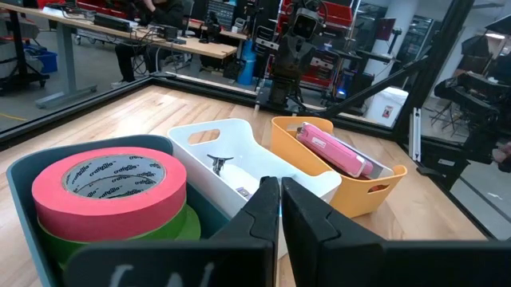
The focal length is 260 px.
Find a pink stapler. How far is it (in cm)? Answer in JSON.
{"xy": [318, 140], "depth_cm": 43.9}
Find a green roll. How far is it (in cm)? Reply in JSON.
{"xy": [181, 228], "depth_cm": 23.8}
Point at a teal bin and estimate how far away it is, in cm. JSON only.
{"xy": [29, 166], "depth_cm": 21.6}
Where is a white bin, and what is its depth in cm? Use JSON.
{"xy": [387, 103], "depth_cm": 343.6}
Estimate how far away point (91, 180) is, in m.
0.25
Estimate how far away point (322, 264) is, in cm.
6.1
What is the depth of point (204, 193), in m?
0.28
